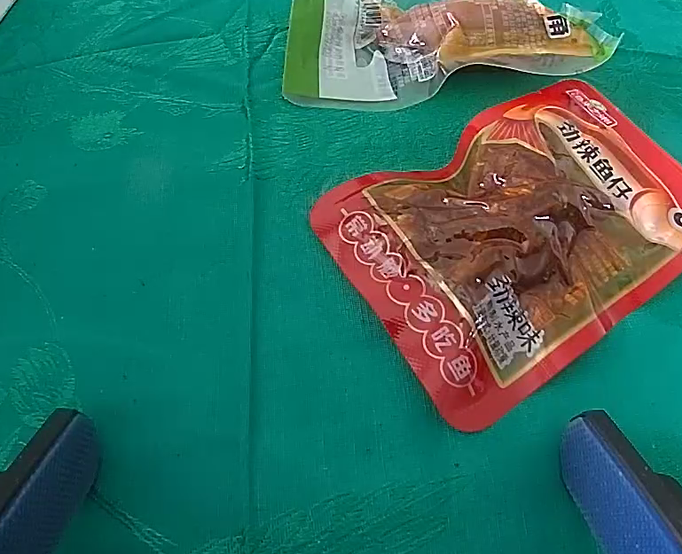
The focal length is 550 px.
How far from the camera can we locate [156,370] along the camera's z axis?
12.5 centimetres

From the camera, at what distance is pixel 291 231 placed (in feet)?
0.49

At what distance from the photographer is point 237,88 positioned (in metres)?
0.18

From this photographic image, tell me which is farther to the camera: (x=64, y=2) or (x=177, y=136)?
(x=64, y=2)

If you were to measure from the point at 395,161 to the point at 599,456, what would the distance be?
0.342 ft

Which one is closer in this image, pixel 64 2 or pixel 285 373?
pixel 285 373

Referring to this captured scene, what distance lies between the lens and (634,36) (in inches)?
8.70

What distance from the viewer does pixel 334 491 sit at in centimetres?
11.0

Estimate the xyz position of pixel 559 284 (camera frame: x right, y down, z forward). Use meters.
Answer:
(0.057, 0.002, 0.135)

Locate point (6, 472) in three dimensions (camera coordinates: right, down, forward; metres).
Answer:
(-0.060, 0.036, 0.080)

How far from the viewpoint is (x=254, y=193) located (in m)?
0.16

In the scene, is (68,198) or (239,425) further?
(68,198)

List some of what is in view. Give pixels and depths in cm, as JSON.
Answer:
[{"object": "red fish snack packet", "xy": [513, 243], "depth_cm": 14.1}, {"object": "green patterned cloth", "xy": [160, 269], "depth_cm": 14.1}]

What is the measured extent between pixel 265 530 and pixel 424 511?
0.03 metres

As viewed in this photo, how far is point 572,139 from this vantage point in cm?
16.3

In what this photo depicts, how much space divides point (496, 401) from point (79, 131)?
0.526 feet

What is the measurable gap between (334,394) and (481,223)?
0.06m

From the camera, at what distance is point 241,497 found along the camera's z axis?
10.9 cm
